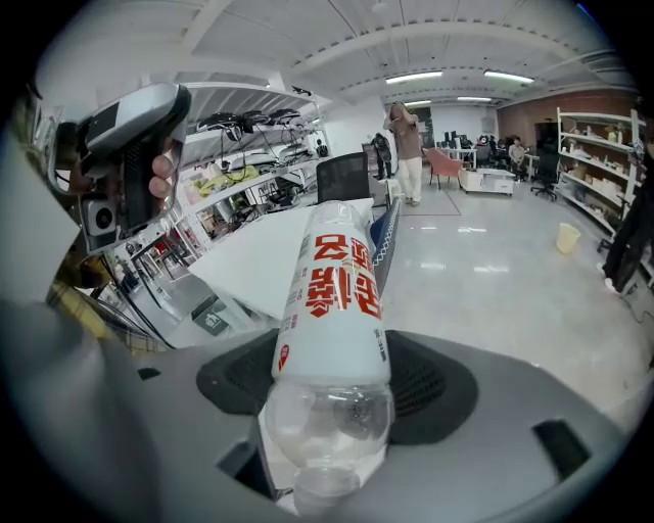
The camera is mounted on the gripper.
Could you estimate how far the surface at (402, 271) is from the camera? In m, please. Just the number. 1.277
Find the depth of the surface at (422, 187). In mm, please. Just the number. 3074
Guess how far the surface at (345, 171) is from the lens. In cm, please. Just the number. 115.1
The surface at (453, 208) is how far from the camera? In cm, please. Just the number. 191.3
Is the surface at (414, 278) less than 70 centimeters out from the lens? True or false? false
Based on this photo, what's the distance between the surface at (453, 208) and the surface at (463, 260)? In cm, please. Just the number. 126.7
